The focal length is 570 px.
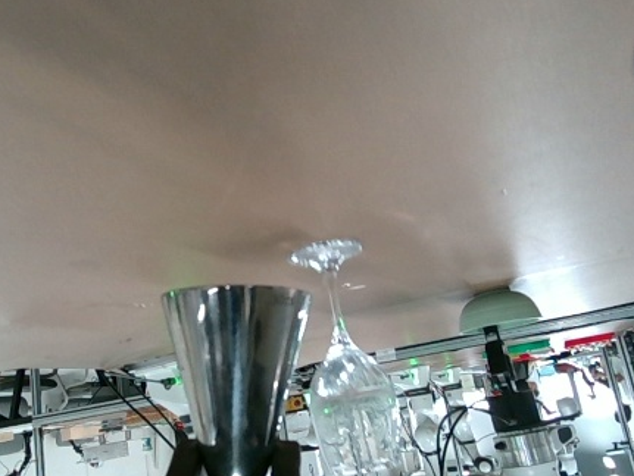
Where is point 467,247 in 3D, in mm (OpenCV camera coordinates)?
(159, 11, 625)

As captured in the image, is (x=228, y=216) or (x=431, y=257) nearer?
(x=228, y=216)

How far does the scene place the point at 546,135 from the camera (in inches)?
14.47

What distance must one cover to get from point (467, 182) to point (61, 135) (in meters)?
0.281

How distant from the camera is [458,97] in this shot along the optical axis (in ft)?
0.981

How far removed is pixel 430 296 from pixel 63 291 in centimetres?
56.6

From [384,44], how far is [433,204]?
235mm

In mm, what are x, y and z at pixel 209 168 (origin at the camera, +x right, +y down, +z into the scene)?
(-61, -39, 320)

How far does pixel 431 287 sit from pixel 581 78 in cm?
54.5

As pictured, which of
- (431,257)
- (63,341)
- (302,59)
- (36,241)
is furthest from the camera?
(63,341)

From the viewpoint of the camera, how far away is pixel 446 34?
0.244 meters

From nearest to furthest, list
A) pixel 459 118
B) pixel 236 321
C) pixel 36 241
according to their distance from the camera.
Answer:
pixel 236 321 < pixel 459 118 < pixel 36 241

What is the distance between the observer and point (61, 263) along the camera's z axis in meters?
0.430

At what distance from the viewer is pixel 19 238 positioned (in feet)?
1.197

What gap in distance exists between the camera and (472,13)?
235mm

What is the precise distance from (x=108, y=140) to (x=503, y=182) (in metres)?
0.293

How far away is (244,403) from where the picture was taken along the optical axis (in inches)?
5.34

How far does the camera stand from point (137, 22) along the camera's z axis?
0.653 ft

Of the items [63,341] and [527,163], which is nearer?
[527,163]

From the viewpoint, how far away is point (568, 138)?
377mm

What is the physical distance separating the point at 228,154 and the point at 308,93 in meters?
0.066

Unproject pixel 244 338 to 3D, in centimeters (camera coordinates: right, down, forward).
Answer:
(-1.7, 2.4, 13.5)

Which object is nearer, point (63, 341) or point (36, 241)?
point (36, 241)
